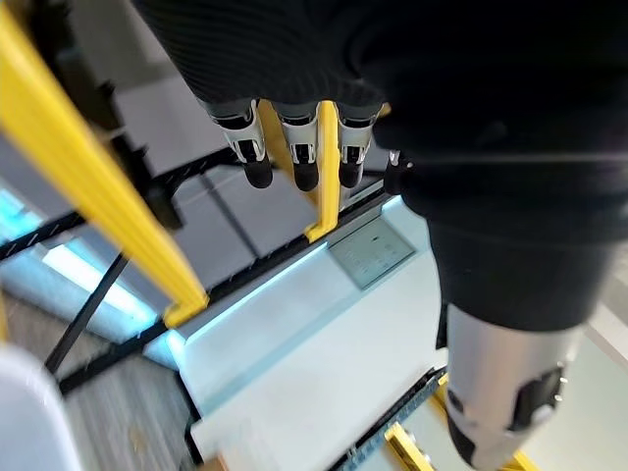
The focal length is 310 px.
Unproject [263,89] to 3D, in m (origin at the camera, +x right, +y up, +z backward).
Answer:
(-0.015, 0.043, -0.081)

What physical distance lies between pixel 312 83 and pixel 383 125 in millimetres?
24

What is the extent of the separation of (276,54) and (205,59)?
0.019 metres

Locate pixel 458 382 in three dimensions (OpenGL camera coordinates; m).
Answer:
(0.035, -0.033, -0.079)

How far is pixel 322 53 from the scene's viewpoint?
6.2 centimetres

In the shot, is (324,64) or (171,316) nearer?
(324,64)

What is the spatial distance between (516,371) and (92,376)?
802mm

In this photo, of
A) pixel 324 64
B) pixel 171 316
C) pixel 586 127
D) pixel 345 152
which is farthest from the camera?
pixel 171 316

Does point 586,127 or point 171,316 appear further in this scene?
point 171,316

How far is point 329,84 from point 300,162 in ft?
0.366

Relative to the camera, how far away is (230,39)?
66mm

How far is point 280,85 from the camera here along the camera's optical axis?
7.9 cm

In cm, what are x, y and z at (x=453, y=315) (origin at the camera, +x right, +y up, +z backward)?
(3.1, -1.4, -7.2)

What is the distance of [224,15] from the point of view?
60 millimetres

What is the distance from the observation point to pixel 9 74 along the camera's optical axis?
8.42 inches

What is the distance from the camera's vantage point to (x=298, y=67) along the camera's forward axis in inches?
2.73

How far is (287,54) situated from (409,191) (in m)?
0.039

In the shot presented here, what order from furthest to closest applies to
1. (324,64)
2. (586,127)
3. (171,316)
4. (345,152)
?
1. (171,316)
2. (345,152)
3. (324,64)
4. (586,127)

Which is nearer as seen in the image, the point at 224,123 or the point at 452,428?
the point at 452,428

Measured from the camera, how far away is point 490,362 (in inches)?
2.74

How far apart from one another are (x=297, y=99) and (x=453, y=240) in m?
0.058

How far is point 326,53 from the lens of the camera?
0.062m

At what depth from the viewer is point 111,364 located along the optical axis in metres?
0.645
